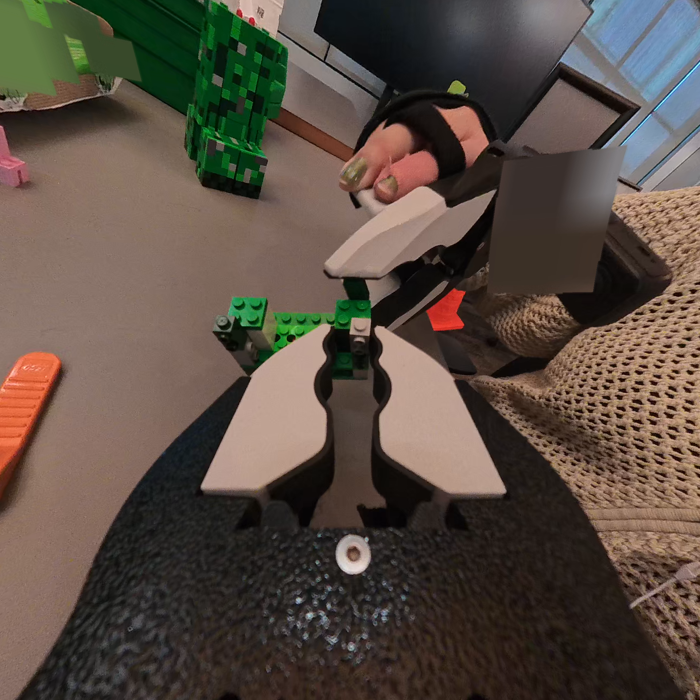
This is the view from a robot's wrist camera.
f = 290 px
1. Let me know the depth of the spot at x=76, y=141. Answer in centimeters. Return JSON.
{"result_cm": 28}
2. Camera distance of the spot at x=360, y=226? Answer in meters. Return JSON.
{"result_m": 0.48}
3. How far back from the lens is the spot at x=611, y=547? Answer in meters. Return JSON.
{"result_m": 0.21}
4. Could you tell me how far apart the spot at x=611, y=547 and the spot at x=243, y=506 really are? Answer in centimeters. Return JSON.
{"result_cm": 28}
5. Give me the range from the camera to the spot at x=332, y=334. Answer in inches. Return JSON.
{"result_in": 5}
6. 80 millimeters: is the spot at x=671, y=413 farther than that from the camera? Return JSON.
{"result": true}
